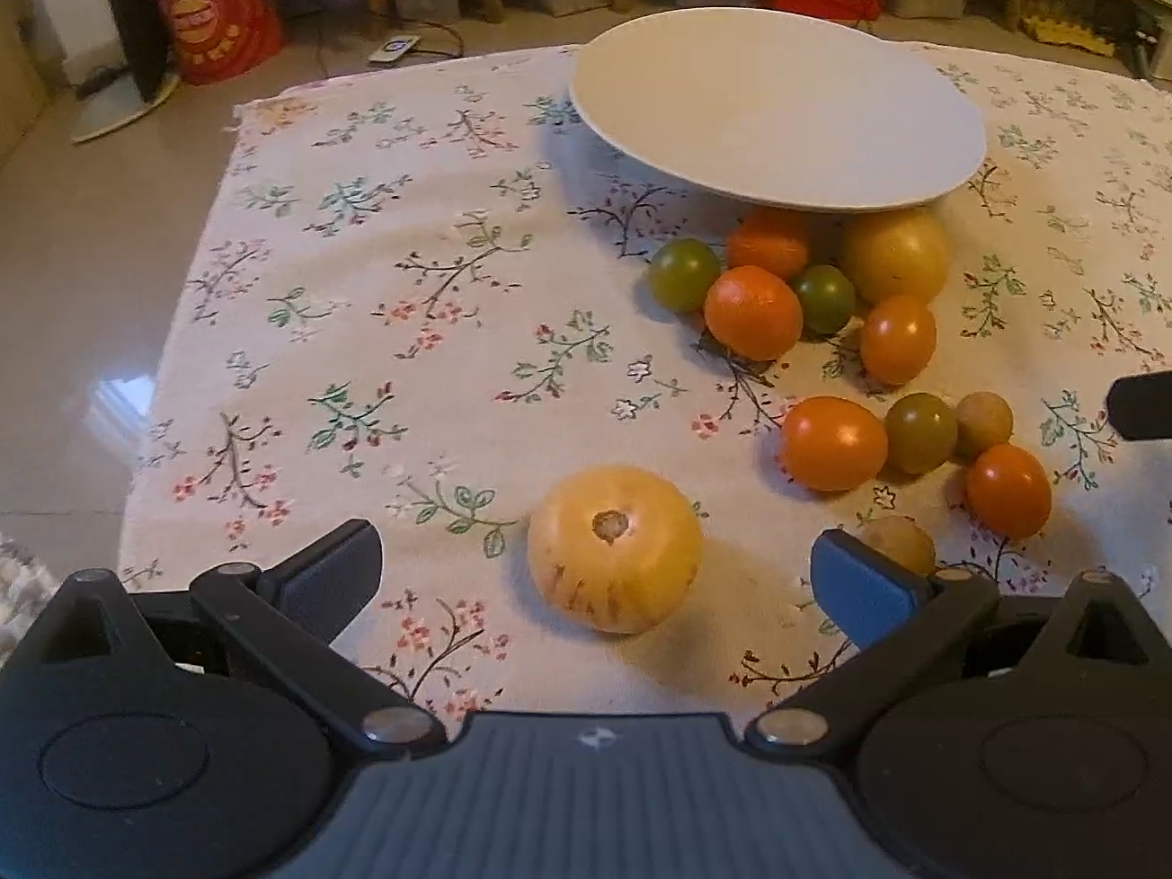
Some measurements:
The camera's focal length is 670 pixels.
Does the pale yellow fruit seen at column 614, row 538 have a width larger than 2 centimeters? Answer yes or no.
Yes.

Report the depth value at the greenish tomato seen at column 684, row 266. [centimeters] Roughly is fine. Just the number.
26

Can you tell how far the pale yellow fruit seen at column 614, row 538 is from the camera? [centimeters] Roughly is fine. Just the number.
18

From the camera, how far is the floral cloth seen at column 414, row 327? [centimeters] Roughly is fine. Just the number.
26

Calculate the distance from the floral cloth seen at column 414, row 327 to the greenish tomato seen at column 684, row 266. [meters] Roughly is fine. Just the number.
0.11

